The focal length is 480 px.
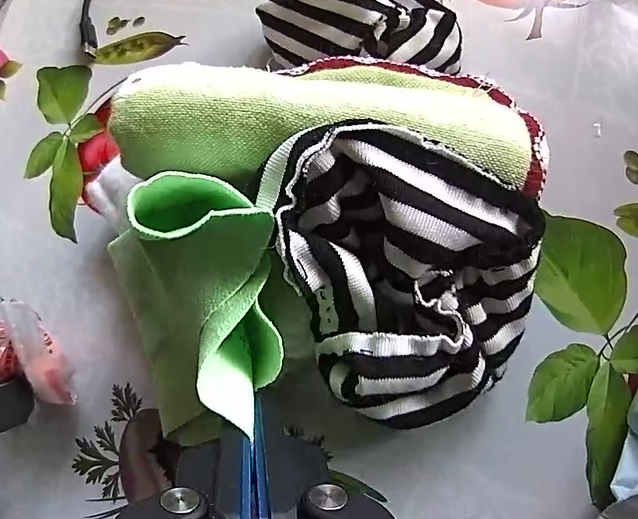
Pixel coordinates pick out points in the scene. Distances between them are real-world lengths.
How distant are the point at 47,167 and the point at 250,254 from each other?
0.165 metres

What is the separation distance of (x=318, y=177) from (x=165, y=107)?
4.2 centimetres

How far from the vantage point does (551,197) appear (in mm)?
148

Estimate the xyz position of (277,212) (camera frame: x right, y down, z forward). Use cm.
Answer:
(-0.9, -1.0, 10.0)

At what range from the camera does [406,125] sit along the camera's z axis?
0.104 m

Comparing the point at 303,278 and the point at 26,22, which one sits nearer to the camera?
the point at 303,278

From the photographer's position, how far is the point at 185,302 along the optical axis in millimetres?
105

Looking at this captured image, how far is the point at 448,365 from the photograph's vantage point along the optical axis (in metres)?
0.111

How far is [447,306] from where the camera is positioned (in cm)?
10.8

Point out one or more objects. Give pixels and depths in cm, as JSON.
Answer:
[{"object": "black-and-white striped garment", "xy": [406, 278], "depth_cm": 10.8}, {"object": "bright green cloth", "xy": [200, 286], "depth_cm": 10.3}, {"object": "pale green towel", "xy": [320, 114], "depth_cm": 10.5}]

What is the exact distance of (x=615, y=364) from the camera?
0.433 feet

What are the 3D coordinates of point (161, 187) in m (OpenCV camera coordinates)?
(-0.034, -0.016, 0.099)

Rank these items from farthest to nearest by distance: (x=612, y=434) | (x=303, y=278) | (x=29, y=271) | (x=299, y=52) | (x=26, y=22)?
(x=26, y=22)
(x=29, y=271)
(x=299, y=52)
(x=612, y=434)
(x=303, y=278)

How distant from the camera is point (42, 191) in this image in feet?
0.670

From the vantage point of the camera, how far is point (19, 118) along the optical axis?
220 mm

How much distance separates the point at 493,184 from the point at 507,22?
0.338ft

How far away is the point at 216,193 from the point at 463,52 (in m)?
0.120

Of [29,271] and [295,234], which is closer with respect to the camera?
[295,234]
